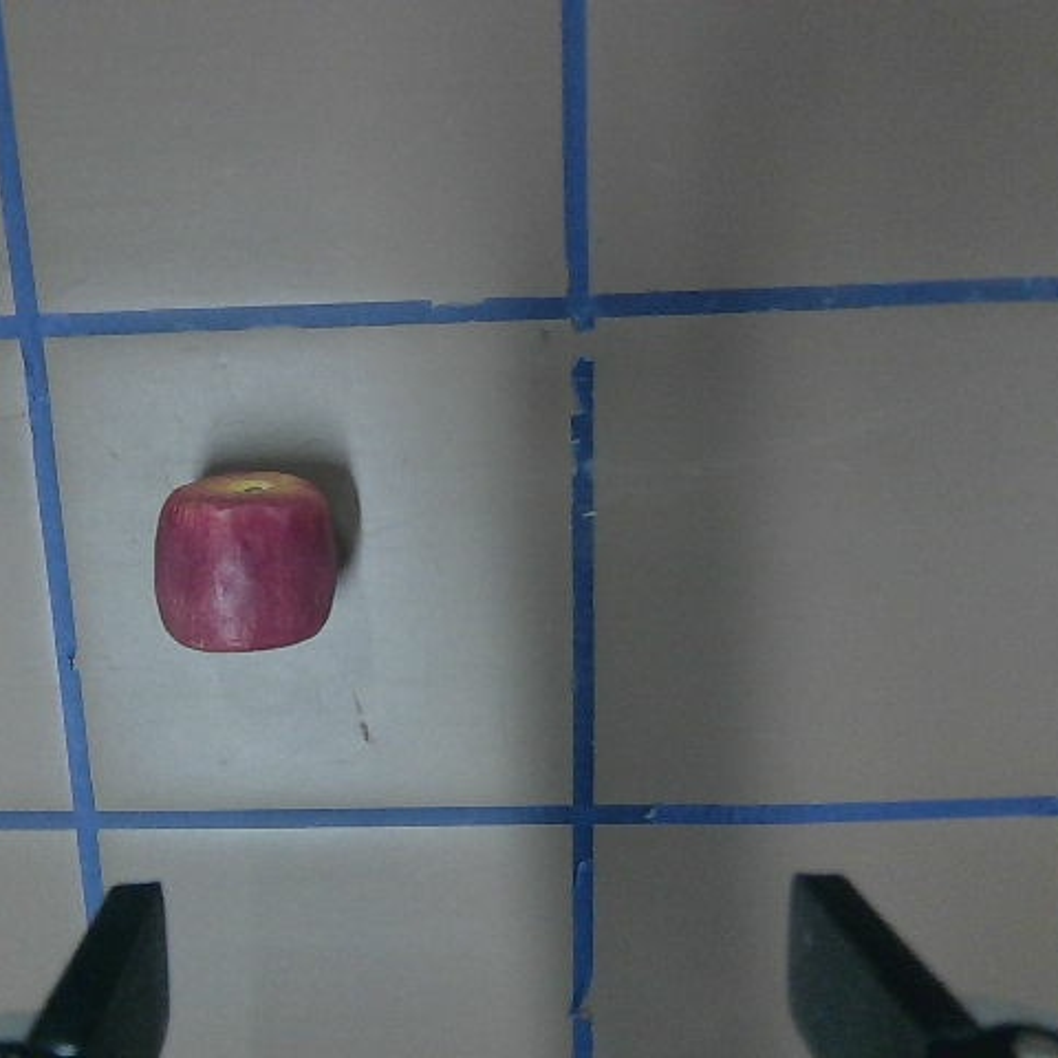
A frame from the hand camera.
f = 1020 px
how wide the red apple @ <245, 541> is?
Somewhere near 72 mm.

